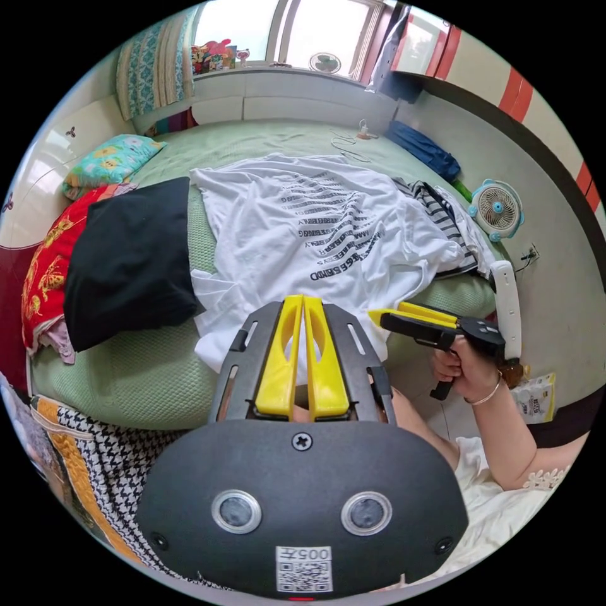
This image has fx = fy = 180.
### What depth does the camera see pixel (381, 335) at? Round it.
Approximately 0.30 m.

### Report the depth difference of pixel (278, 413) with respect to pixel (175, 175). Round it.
Approximately -0.39 m.

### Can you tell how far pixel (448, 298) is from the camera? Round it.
Approximately 0.37 m.

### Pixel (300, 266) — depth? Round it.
Approximately 0.35 m.

